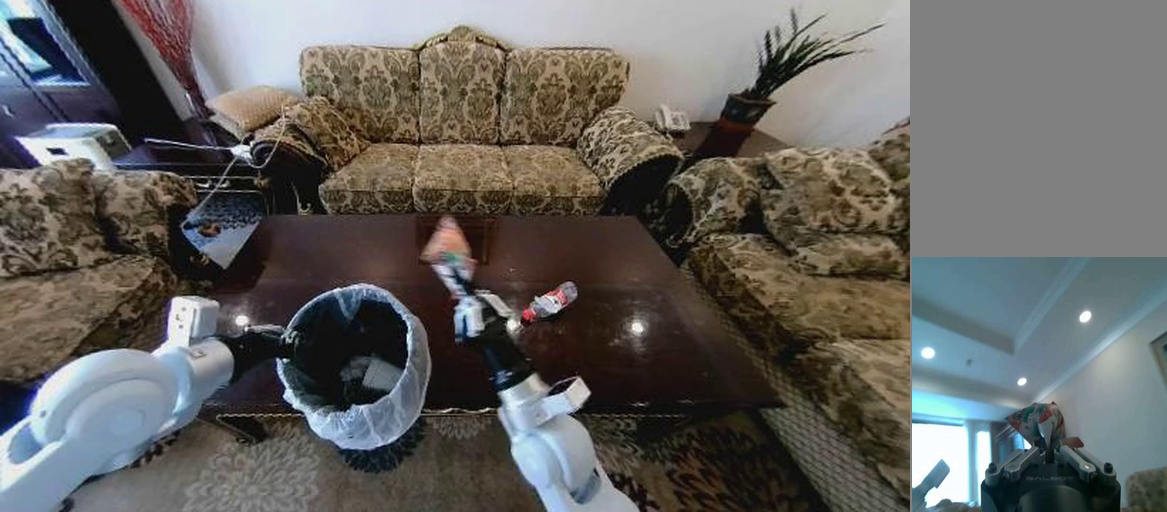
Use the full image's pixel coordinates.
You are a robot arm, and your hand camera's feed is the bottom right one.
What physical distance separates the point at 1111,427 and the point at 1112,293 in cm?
131.0

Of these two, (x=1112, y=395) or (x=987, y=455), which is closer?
(x=1112, y=395)

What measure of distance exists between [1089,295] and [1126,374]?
2.989 feet

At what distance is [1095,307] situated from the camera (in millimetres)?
2308

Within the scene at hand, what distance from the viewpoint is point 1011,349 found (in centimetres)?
272.0

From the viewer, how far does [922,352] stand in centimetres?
241.7

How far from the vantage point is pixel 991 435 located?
13.602 feet

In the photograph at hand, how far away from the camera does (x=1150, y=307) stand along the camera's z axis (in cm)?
219.1

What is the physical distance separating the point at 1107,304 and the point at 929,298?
220.4 cm

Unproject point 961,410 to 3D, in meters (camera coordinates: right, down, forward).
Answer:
(-1.547, 0.390, 3.350)

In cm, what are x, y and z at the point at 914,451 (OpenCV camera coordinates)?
(-238.1, 95.6, 319.8)

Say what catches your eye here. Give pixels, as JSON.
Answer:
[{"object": "wrapper", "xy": [1036, 418]}]

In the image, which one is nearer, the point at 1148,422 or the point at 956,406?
the point at 1148,422

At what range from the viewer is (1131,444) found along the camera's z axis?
212.9cm

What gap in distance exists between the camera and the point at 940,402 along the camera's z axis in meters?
3.017

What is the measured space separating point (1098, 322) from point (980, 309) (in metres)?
1.630

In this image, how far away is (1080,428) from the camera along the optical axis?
274.6cm
